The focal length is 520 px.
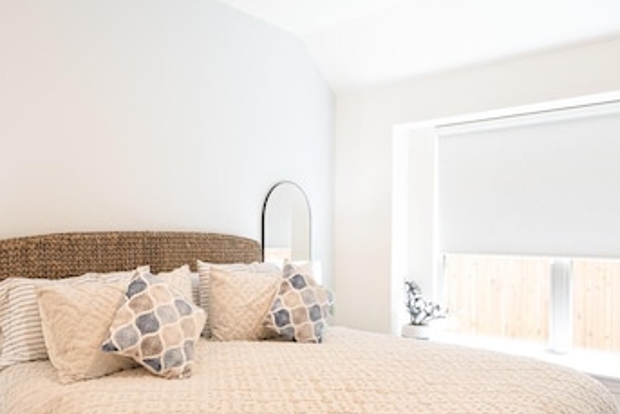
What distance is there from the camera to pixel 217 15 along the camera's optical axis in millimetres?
3447

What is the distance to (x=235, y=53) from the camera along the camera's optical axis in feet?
11.8

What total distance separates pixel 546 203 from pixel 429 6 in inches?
63.3

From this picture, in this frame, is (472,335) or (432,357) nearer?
(432,357)

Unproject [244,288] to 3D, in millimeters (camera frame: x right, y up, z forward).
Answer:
(-362, -436, 2745)

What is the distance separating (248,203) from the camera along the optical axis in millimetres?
3671

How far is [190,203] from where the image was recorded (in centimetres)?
323

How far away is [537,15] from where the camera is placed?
3.52m

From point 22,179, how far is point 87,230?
44cm

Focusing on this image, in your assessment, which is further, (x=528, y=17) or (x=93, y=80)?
(x=528, y=17)

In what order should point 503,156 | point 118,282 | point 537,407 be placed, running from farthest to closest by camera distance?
1. point 503,156
2. point 118,282
3. point 537,407

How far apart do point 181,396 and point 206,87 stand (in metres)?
2.21

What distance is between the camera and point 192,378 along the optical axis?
1911 mm

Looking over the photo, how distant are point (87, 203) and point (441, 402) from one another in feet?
6.37

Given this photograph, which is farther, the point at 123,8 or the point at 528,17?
the point at 528,17

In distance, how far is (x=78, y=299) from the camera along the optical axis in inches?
77.6

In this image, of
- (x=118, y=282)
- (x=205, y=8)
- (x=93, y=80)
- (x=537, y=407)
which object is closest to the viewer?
(x=537, y=407)

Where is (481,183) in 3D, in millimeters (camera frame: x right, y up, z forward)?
(1266, 169, 4300)

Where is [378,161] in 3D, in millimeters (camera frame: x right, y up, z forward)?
(516, 359, 4423)

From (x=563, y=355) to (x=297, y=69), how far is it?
2845 mm

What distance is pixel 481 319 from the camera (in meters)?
4.39

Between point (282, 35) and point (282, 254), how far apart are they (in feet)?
5.43

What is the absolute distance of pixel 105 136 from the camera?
273cm
